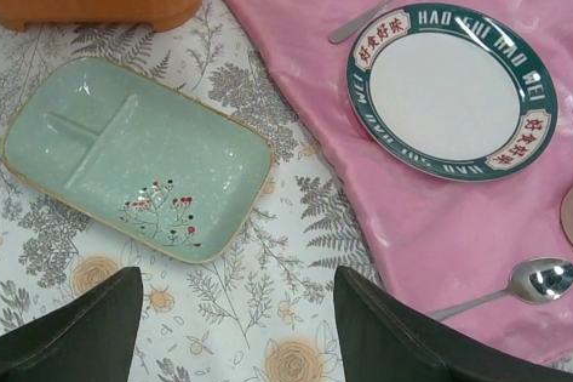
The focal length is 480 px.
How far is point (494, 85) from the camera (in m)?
0.462
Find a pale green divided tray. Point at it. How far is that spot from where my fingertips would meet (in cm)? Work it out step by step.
Where the fingertips would meet: at (237, 279), depth ≈ 14.9 cm
Pale green divided tray: at (118, 146), depth ≈ 42.0 cm
Ahead = object depth - fingertip depth = 42.0 - 14.9 = 27.1 cm
Right of the fingertips ≈ -10.8 cm
Down from the fingertips ≈ -8.2 cm
Total distance = sqrt(ahead^2 + right^2 + down^2) = sqrt(27.1^2 + (-10.8)^2 + (-8.2)^2) = 30.3 cm
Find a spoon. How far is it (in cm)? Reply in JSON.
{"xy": [538, 281], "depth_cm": 38.1}
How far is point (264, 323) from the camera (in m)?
0.379
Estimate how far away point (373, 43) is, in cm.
46.5
